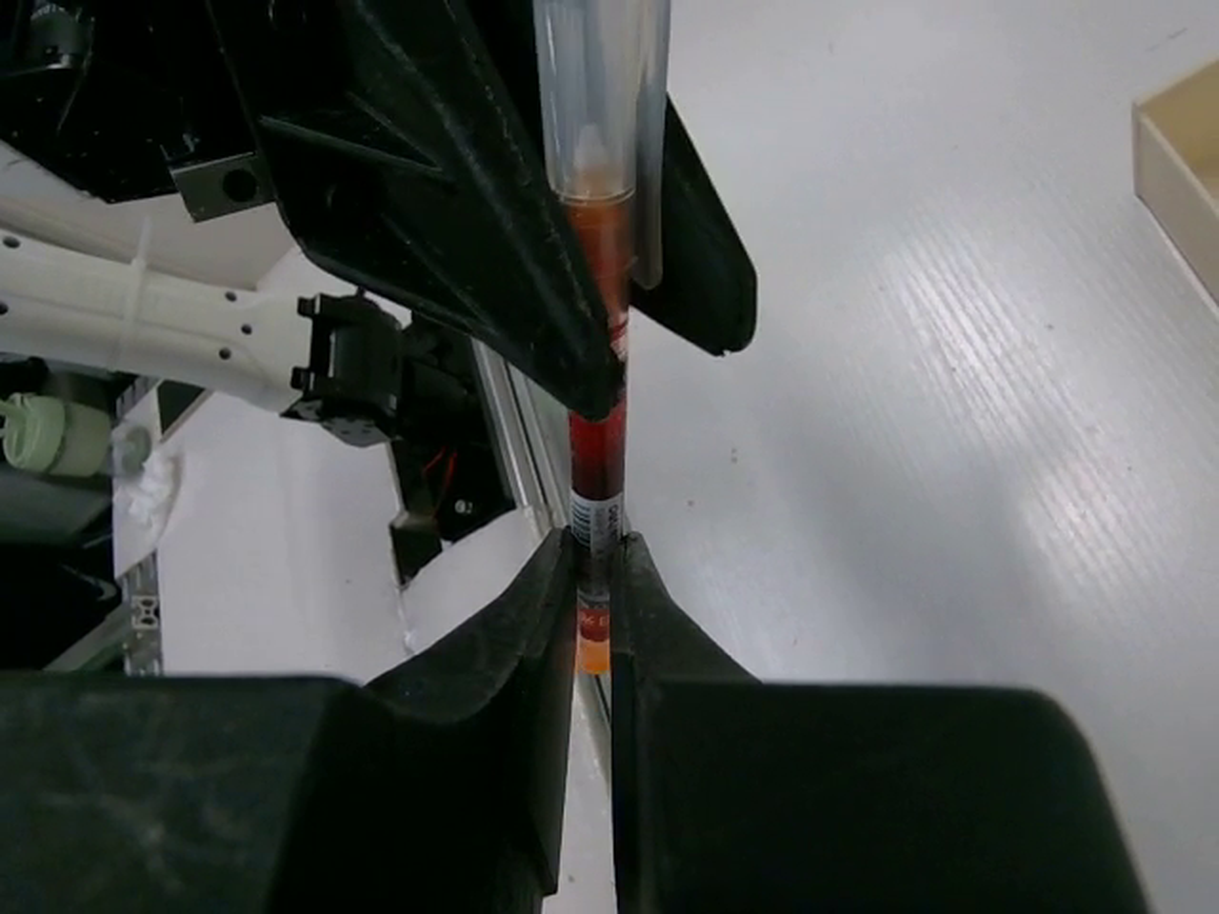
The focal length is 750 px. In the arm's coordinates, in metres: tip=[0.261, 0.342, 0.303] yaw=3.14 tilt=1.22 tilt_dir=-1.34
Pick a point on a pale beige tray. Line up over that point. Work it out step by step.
Pale beige tray: pixel (1178, 119)
Going straight down, the gripper lands at: (919, 620)
Gap right in the image ≈ 0.138 m
Gap up in the image ≈ 0.199 m
Image right, in the arm's axes = (cos(yaw), sin(yaw)) = (cos(3.14), sin(3.14)) = (-1.000, 0.002)
Image up, in the arm's axes = (-sin(yaw), cos(yaw)) = (-0.002, -1.000)
Move = gap right × image right + gap up × image up = 0.138 × (-1.000, 0.002) + 0.199 × (-0.002, -1.000) = (-0.138, -0.199) m
Goal = tip + move = (0.261, 0.342) + (-0.138, -0.199) = (0.123, 0.143) m
Distance to move = √((-0.138)² + (-0.199)²) = 0.242 m
Lined up to begin with (within 0.02 m)? 0.242 ≥ 0.02, so no
